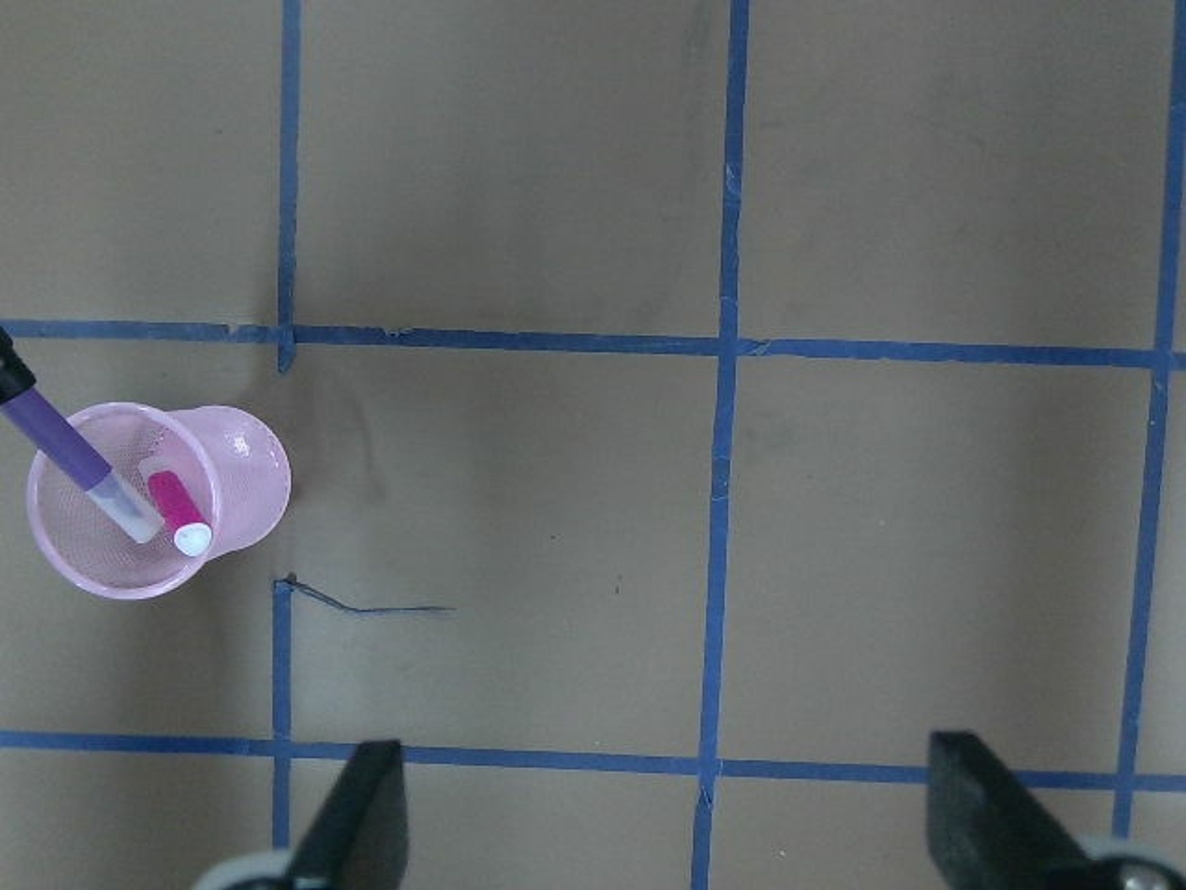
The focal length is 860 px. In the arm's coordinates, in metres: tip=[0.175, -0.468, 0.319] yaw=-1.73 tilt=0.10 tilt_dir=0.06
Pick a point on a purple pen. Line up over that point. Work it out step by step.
Purple pen: pixel (23, 403)
Where the gripper would land: (634, 541)
Gap right in the image: about -0.242 m
Gap up in the image: about 0.078 m
Image right, in the arm's axes = (cos(yaw), sin(yaw)) = (cos(-1.73), sin(-1.73)) = (-0.159, -0.987)
Image up, in the arm's axes = (-sin(yaw), cos(yaw)) = (0.987, -0.159)
Move = gap right * image right + gap up * image up = -0.242 * (-0.159, -0.987) + 0.078 * (0.987, -0.159) = (0.115, 0.226) m
New position = tip + move = (0.175, -0.468) + (0.115, 0.226) = (0.290, -0.242) m
Length of the move = sqrt(0.115^2 + 0.226^2) = 0.254 m
Lined up before the move (within 0.02 m)? 0.254 >= 0.02, so no
